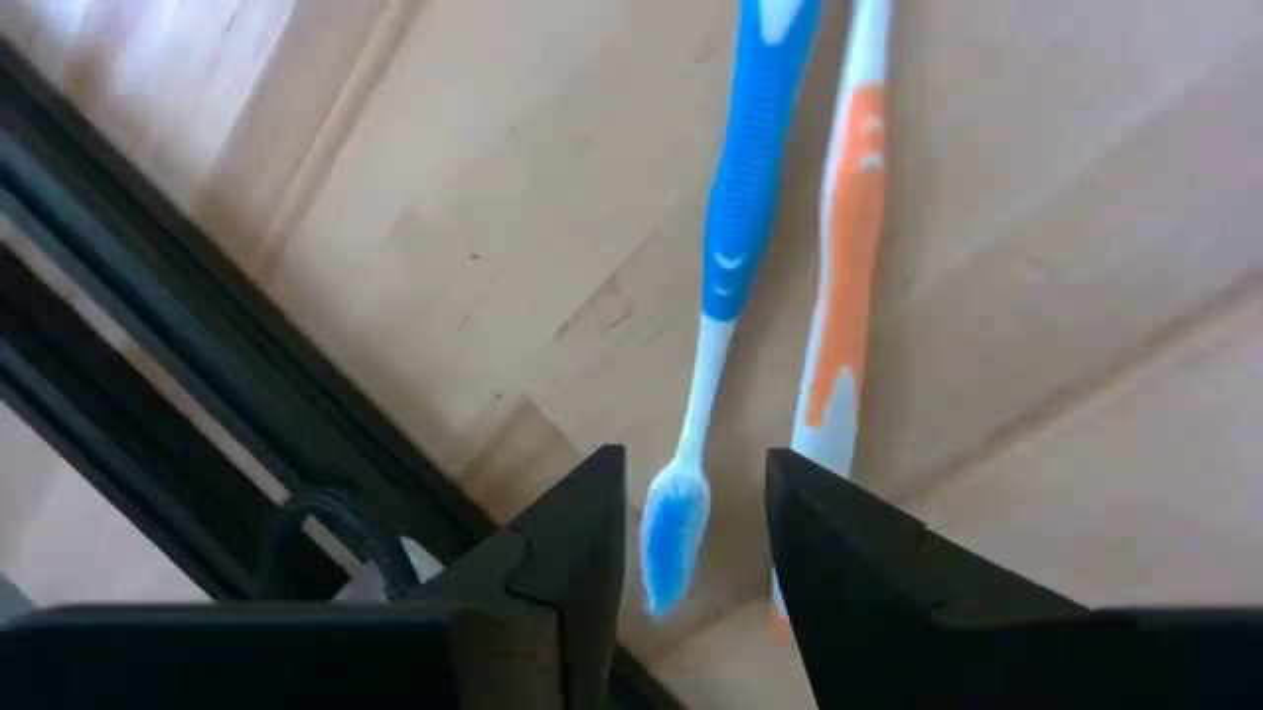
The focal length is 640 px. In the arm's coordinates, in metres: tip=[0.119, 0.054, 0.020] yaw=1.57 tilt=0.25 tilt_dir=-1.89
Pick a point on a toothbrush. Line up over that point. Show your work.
Toothbrush: pixel (853, 186)
Going straight down, the gripper lands at: (714, 422)
Offset right in the picture ≈ 0.024 m
Offset up in the picture ≈ 0.047 m
Picture right, in the arm's axes = (cos(yaw), sin(yaw)) = (cos(1.57), sin(1.57)) = (0.001, 1.000)
Picture up, in the arm's axes = (-sin(yaw), cos(yaw)) = (-1.000, 0.001)
Move = offset right * picture right + offset up * picture up = 0.024 * (0.001, 1.000) + 0.047 * (-1.000, 0.001) = (-0.047, 0.024) m
Target = tip + move = (0.119, 0.054) + (-0.047, 0.024) = (0.072, 0.078) m
Length of the move = sqrt((-0.047)^2 + 0.024^2) = 0.053 m
Lined up before the move (within 0.02 m)? 0.053 >= 0.02, so no
